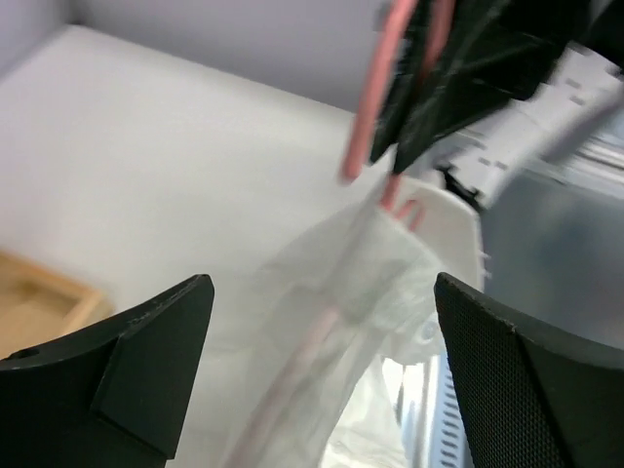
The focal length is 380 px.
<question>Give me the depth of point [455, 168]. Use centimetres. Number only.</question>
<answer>46.0</answer>
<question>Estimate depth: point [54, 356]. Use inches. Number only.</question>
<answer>2.8</answer>
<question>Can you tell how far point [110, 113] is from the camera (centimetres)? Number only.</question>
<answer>63.5</answer>
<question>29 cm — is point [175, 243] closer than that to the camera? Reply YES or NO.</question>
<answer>NO</answer>
